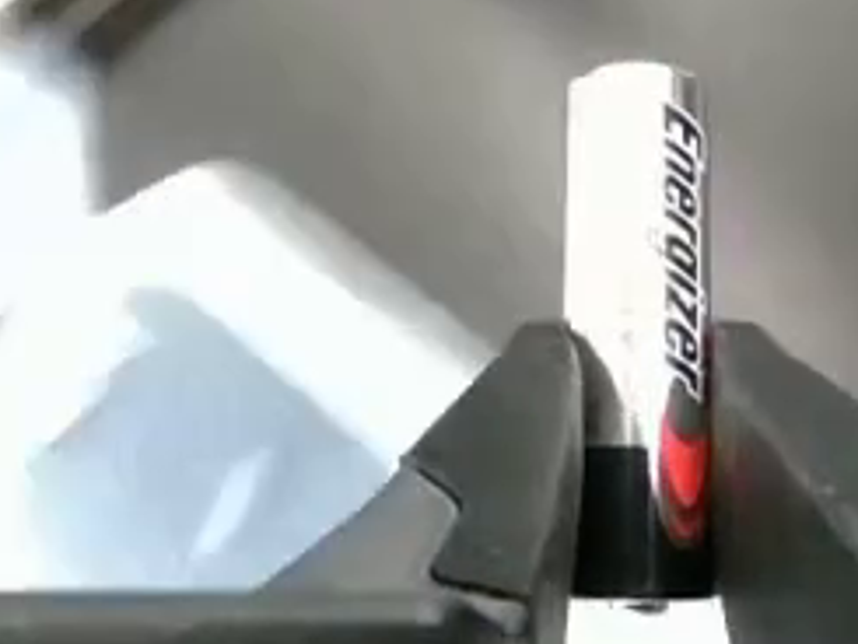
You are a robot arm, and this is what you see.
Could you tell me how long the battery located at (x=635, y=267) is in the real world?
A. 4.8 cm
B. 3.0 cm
A
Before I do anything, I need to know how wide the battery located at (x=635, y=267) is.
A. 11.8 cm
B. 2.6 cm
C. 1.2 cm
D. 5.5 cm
C
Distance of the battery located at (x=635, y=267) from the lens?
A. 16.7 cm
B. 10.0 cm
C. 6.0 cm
B
